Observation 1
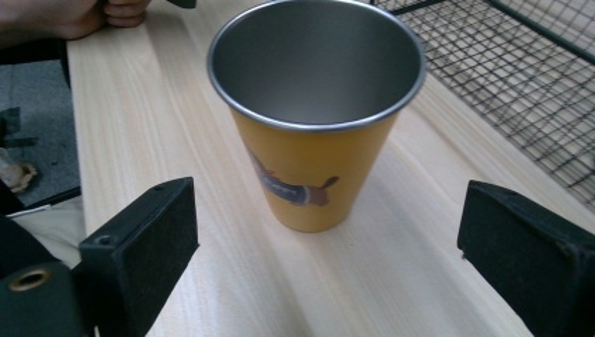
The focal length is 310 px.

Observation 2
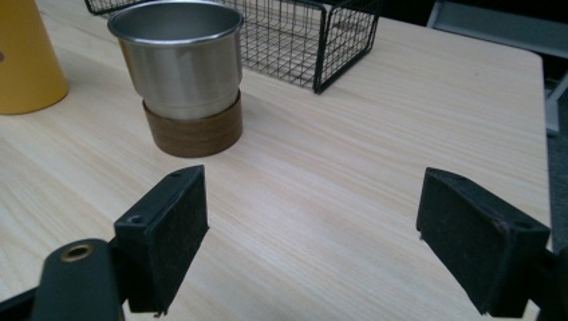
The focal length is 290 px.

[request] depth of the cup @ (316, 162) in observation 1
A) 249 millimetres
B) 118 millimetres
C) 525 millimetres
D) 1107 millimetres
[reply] B)
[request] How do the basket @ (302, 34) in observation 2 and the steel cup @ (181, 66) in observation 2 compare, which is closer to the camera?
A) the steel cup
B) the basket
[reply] A)
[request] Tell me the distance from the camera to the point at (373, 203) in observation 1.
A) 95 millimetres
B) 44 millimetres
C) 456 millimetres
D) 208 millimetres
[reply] D)
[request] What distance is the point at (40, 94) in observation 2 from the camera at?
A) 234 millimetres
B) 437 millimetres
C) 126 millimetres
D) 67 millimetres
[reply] A)
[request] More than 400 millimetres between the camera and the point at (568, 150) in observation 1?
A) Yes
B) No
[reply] B)
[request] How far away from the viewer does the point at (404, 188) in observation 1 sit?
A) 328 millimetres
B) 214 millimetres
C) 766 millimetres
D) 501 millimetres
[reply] B)
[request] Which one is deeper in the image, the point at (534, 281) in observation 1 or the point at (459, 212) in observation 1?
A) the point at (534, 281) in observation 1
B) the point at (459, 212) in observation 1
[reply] B)
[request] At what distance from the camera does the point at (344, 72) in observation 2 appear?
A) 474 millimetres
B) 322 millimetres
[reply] B)
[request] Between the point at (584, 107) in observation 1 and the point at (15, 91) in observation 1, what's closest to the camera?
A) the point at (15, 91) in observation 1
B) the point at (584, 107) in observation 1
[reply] B)
